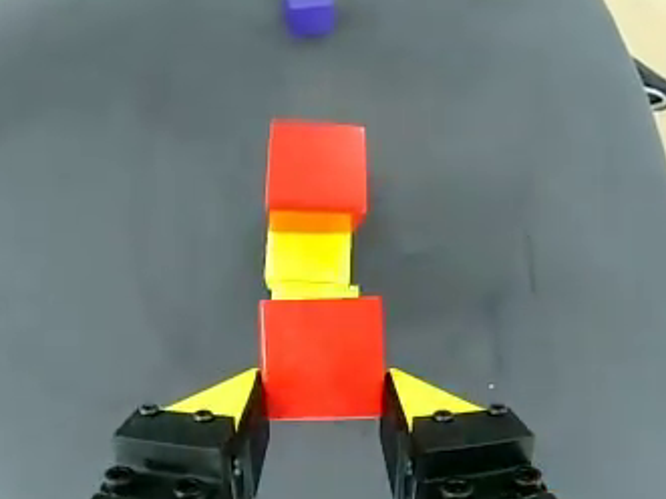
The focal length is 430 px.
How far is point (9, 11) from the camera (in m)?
0.27
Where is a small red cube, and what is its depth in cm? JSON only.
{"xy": [320, 357], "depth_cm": 10.5}
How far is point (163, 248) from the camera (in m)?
0.23
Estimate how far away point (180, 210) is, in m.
0.24
